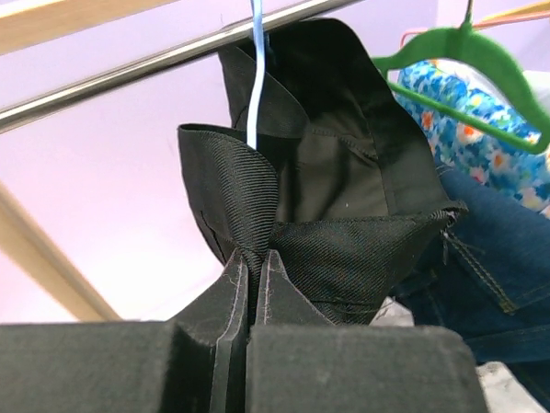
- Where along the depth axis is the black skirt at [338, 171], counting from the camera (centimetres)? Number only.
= 27.6
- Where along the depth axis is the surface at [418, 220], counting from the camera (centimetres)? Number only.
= 15.1
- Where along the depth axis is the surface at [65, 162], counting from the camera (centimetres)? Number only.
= 49.5
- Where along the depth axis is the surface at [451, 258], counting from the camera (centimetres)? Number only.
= 32.7
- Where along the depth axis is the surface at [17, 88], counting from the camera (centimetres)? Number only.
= 42.5
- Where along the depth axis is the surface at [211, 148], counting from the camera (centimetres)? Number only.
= 13.5
